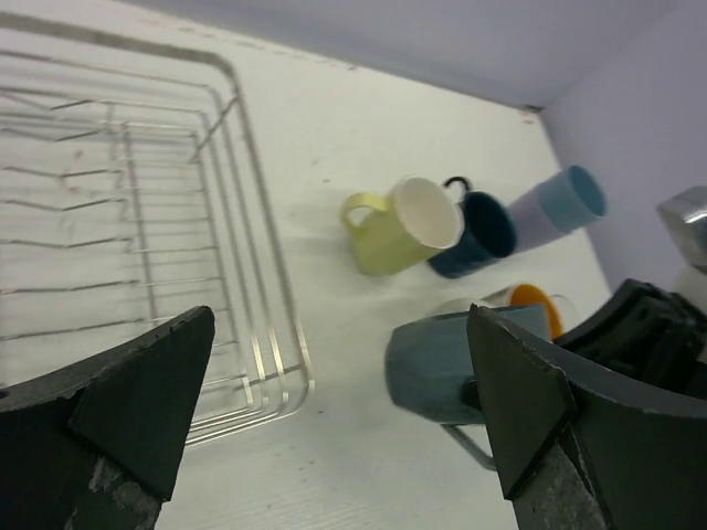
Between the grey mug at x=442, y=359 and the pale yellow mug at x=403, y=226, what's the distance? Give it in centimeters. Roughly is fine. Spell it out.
sixteen centimetres
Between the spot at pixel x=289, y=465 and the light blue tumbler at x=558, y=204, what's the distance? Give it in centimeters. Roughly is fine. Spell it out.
forty-two centimetres
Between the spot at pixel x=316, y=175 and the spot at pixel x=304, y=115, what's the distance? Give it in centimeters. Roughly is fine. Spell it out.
nine centimetres
